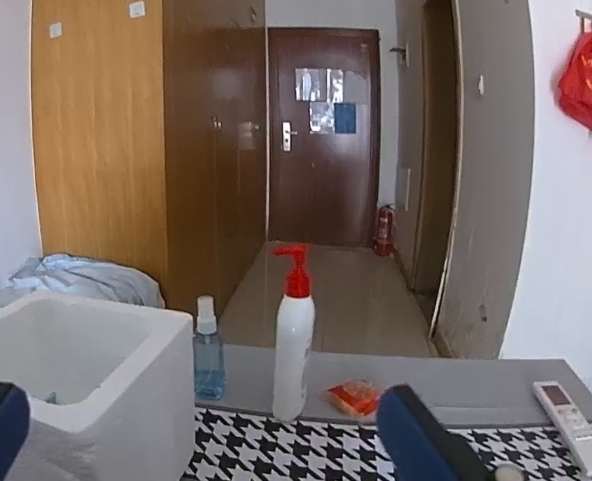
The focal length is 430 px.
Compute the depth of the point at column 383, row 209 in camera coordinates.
378 cm

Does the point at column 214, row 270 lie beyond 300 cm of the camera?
nope

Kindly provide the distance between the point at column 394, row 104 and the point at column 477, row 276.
240 cm

